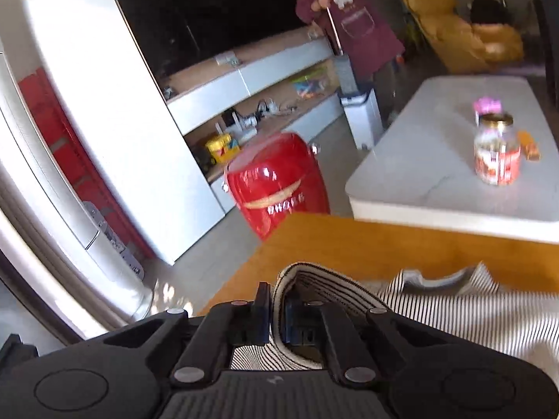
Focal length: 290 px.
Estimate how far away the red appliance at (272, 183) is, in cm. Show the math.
True span ≈ 24.1 cm
Endpoints: (234, 199), (318, 166)
Apparent span = √((318 − 234)² + (199 − 166)²) = 90 px
Depth = focal length × true span ÷ apparent span = 290 × 24.1 ÷ 90 = 77.7 cm
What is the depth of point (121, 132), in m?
1.285
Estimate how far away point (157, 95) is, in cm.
133.8
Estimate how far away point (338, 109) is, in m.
2.415
